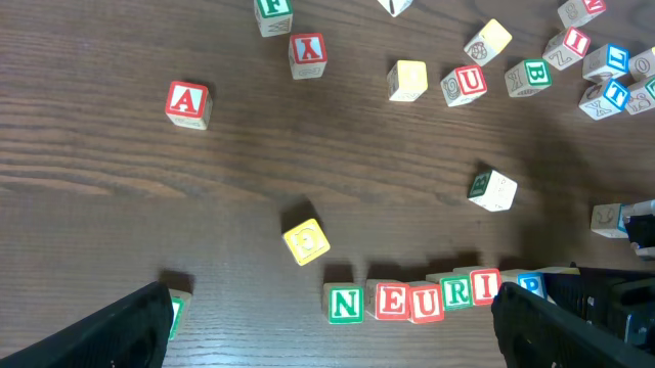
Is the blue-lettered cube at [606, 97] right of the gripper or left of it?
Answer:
Right
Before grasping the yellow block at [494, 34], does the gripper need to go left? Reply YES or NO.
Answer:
NO
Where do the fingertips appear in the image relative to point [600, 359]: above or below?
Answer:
Above
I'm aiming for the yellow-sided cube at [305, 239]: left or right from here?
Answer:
Left
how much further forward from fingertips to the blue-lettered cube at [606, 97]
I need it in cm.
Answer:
Approx. 30.1 centimetres
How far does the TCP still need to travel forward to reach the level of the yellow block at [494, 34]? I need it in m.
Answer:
Approx. 0.312 metres
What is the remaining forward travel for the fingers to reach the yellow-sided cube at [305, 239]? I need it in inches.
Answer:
Approx. 6.2 inches
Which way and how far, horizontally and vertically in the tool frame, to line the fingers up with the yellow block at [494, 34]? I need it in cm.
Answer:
Right: 17.4 centimetres; up: 6.2 centimetres
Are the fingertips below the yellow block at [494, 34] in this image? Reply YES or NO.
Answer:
YES
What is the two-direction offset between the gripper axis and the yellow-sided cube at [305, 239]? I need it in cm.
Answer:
Left: 2.0 centimetres; down: 9.2 centimetres
